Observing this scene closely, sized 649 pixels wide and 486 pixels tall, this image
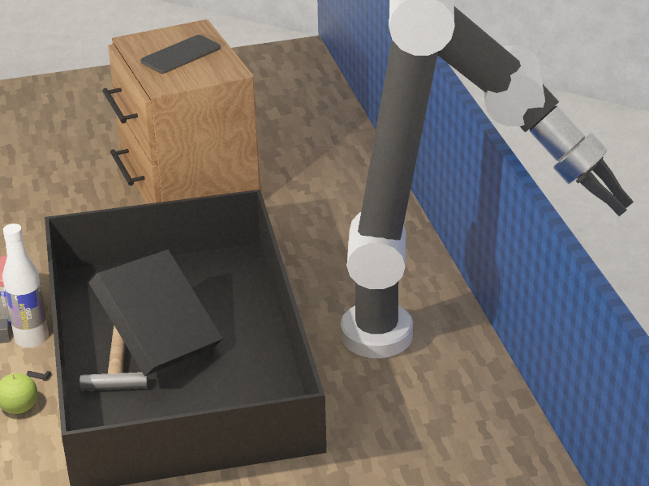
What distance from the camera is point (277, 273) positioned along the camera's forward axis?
2.49 m

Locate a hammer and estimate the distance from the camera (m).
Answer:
(114, 372), 2.349 m

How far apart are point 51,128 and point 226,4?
2.27 m

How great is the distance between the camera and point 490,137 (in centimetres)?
231.9

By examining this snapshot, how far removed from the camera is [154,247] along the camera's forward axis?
265.1 centimetres

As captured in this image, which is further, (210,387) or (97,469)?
(210,387)

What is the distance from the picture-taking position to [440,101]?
2553 millimetres

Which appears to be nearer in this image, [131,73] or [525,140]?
[131,73]

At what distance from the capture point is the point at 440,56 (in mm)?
2149

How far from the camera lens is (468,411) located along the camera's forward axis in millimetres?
2293

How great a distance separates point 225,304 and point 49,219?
0.36m

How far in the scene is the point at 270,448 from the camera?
219.0cm

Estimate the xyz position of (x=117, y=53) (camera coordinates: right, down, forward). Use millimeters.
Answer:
(-406, -373, 2757)

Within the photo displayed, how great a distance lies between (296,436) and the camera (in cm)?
218.7

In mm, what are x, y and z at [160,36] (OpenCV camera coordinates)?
(-327, -412, 2796)

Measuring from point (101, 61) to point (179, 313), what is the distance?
9.033 feet

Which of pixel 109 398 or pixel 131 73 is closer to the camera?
pixel 109 398

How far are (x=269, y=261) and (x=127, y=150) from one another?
0.46 m

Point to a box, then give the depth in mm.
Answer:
(155,311), 2364 mm
